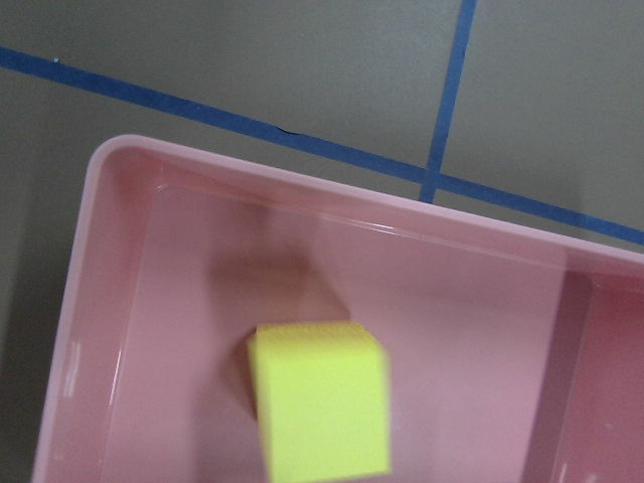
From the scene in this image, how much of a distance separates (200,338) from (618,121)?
1.061 feet

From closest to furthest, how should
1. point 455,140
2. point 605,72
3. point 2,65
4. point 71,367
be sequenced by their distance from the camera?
1. point 71,367
2. point 2,65
3. point 455,140
4. point 605,72

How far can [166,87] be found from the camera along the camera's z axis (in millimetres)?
264

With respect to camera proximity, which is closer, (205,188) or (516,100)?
(205,188)

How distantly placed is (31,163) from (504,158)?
0.288 m

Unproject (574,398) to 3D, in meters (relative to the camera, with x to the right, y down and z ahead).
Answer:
(0.177, 0.109, 0.327)

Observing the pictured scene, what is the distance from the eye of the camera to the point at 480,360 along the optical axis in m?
0.314

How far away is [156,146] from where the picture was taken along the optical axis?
0.161 metres

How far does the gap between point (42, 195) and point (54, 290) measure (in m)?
0.053

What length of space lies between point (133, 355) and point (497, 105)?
27.7cm

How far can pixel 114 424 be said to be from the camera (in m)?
0.265

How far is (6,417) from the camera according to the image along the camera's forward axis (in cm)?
25.9

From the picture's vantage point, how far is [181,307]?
0.271 m

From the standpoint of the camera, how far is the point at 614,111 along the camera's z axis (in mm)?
332

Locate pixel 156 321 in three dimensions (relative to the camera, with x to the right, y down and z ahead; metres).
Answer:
(-0.095, 0.045, 0.267)

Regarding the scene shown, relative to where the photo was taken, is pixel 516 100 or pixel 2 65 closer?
pixel 2 65

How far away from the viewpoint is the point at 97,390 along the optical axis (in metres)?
0.228

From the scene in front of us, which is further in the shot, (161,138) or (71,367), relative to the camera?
(161,138)

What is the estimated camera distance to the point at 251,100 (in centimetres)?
27.5

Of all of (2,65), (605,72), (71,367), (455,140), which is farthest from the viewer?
(605,72)

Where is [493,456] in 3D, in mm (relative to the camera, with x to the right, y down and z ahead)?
(118, 147, 322)

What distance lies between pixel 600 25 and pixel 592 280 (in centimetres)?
17.8

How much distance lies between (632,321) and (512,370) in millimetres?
81
